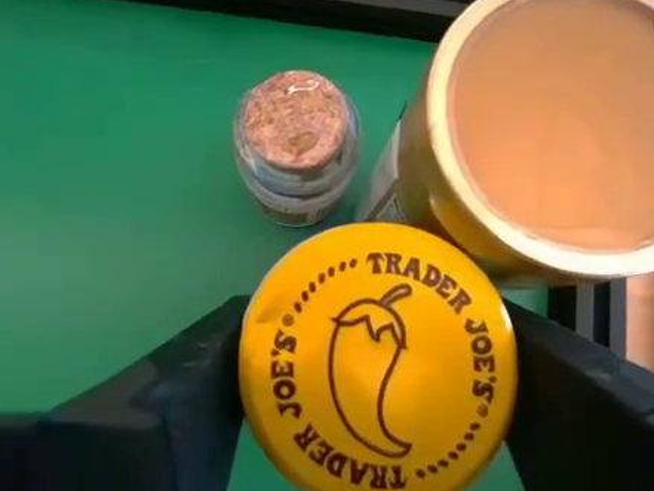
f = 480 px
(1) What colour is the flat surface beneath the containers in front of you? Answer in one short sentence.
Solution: The surface is green.
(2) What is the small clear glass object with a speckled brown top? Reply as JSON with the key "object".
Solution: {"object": "small glass jar with a cork stopper"}
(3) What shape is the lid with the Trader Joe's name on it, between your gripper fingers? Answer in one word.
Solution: Round
(4) The yellow-lidded spice jar @ (377, 361) and pixel (329, 180): distance? Roughly is fine. Reply in plain English.
Solution: The actual distance between the yellow-lidded spice jar @ (377, 361) and pixel (329, 180) is close to 8 centimeters.
(5) The cork-topped jar @ (297, 141) is less than 7 centimeters from camera, true?
Solution: Nope.
(6) camera to pixel (329, 180) distance pls
Roughly is fine. Reply in plain English.
Solution: Pixel (329, 180) has a depth from the camera of 15 centimeters.
(7) Camera-to-tan-lidded jar @ (577, 120) range? Roughly is fine. Reply in plain English.
Solution: The depth of the tan-lidded jar @ (577, 120) is 9 centimeters.
